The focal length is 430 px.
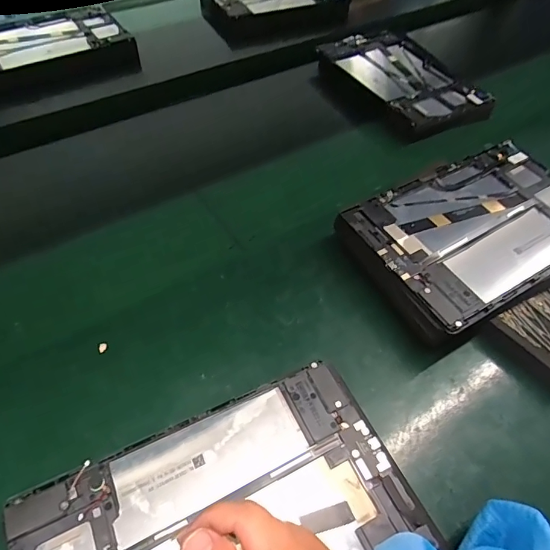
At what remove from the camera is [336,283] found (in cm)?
41.9

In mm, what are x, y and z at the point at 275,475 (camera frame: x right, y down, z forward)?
(0, 138, 295)

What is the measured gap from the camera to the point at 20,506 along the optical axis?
0.28m

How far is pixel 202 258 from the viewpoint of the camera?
43.6 cm

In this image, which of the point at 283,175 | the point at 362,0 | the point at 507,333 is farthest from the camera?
the point at 362,0

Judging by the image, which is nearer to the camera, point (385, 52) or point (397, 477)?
point (397, 477)

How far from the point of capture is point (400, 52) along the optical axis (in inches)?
26.68

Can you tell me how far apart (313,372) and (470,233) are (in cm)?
19.7

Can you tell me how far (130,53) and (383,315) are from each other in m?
0.58

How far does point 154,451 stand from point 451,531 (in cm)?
21.3

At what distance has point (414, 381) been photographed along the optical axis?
362 millimetres

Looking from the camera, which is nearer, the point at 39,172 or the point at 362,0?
the point at 39,172

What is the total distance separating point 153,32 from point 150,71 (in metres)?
0.09

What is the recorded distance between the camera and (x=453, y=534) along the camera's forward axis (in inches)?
11.59

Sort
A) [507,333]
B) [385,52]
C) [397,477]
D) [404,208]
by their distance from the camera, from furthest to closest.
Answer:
[385,52], [404,208], [507,333], [397,477]

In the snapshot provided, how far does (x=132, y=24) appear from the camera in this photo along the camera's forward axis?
742mm

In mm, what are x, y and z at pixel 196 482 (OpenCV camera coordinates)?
(-53, 141, 294)

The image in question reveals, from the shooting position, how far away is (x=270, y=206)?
0.49 metres

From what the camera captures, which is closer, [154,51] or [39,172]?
[39,172]

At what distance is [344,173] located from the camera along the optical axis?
0.51 m

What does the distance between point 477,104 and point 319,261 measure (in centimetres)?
36.5

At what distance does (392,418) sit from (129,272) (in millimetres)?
267

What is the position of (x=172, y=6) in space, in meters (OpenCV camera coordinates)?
(-0.189, -0.496, 0.795)
